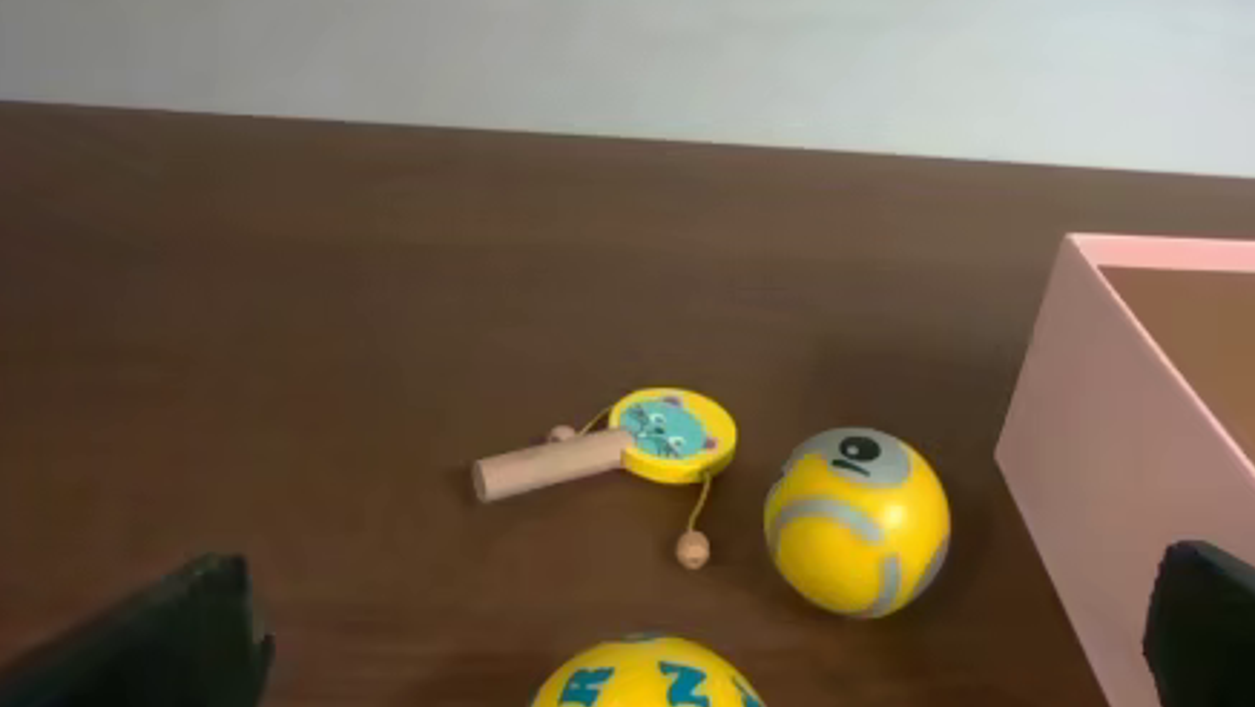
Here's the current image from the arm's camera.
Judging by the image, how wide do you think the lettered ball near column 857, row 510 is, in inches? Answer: 2.1
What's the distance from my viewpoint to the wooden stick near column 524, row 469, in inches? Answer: 12.8
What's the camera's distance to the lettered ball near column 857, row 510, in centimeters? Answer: 27.3
